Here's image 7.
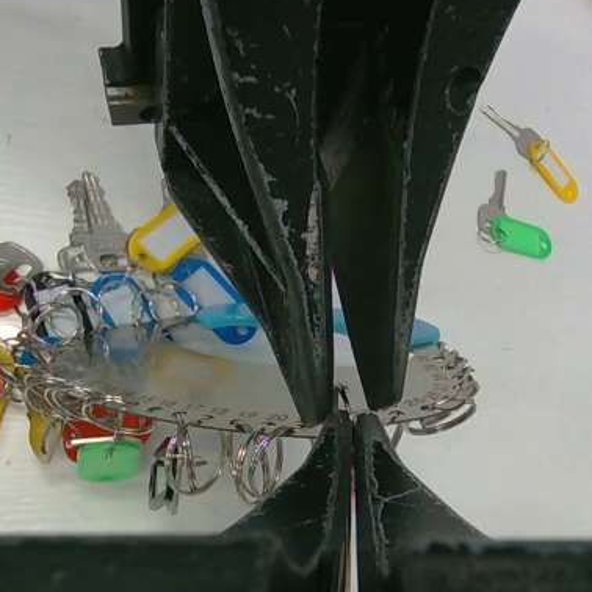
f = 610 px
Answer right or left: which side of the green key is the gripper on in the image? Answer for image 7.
right
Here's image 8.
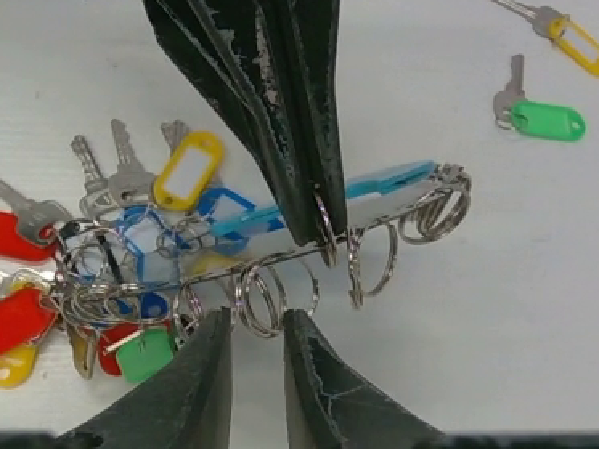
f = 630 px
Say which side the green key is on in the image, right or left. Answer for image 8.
right
